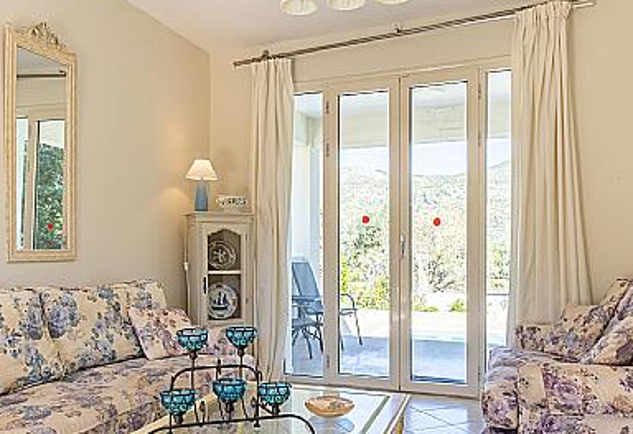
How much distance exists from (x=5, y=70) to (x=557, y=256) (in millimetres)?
3445

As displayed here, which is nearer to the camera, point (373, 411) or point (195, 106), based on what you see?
point (373, 411)

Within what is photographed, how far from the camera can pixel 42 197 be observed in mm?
3479

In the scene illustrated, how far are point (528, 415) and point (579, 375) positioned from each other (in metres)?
0.27

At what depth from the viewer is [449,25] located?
4605 mm

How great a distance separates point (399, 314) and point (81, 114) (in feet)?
8.59

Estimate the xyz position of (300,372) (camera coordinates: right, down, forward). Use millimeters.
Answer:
(-129, 1259, 5002)

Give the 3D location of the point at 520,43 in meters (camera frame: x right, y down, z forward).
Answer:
(1.36, -1.15, 4.39)

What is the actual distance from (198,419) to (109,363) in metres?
1.30

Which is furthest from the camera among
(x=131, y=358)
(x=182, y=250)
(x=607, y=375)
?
(x=182, y=250)

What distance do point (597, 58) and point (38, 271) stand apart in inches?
148

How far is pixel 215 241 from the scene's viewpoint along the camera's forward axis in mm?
4743

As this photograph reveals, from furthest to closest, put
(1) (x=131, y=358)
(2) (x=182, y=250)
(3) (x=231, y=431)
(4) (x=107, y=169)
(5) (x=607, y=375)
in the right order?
(2) (x=182, y=250)
(4) (x=107, y=169)
(1) (x=131, y=358)
(5) (x=607, y=375)
(3) (x=231, y=431)

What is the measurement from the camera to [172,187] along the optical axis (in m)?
4.74

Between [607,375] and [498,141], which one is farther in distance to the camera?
[498,141]

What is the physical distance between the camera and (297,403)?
243 centimetres

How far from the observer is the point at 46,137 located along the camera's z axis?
3.52m

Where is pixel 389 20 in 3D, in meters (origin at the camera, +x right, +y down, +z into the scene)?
(0.53, -1.42, 4.77)

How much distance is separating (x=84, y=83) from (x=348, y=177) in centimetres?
207

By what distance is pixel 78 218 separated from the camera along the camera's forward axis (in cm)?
376

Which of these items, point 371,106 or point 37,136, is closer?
point 37,136

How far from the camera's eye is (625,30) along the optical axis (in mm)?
4249

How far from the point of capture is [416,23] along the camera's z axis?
4.74 m
